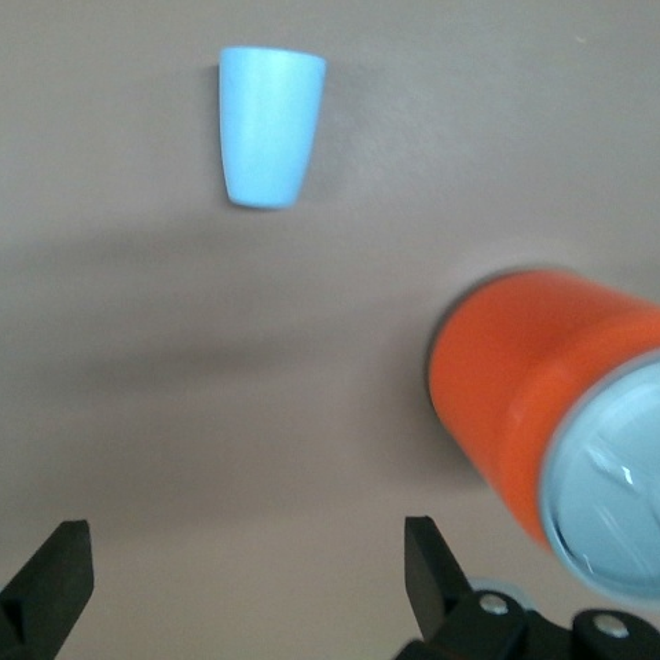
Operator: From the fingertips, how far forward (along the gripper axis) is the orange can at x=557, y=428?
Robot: 137 mm
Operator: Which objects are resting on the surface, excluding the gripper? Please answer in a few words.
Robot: A blue cup and an orange container
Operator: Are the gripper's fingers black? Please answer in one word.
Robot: Yes
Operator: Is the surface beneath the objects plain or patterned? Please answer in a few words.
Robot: Plain
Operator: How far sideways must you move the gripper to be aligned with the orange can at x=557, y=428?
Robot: 169 mm to the right
